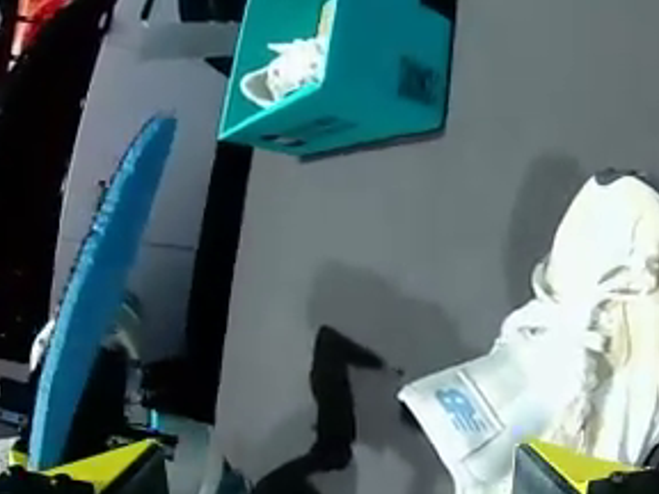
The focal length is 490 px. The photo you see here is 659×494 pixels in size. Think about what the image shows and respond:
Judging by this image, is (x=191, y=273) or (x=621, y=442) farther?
(x=191, y=273)

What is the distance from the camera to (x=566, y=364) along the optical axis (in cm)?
21.5

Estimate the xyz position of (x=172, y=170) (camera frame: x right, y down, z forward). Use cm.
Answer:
(-87.2, -43.5, 258.9)

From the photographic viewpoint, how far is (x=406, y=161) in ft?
1.737

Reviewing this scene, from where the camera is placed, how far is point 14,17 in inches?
174.24

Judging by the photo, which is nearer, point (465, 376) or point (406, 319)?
point (465, 376)

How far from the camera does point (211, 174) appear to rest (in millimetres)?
2694

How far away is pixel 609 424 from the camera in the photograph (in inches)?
8.17

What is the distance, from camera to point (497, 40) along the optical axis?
0.414 metres

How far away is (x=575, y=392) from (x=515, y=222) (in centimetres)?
19.6

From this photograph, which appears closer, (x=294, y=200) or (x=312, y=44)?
(x=312, y=44)

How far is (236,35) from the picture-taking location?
2.652 ft

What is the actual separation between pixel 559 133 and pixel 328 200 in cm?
38.8

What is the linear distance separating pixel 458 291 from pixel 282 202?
0.480 metres

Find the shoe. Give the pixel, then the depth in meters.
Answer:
[580, 353], 0.213 meters

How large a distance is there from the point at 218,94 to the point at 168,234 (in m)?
0.853

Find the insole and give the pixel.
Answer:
(99, 287)

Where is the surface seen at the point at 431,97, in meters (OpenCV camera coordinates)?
(0.101, -0.151, 0.464)

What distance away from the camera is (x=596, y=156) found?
31.2 centimetres
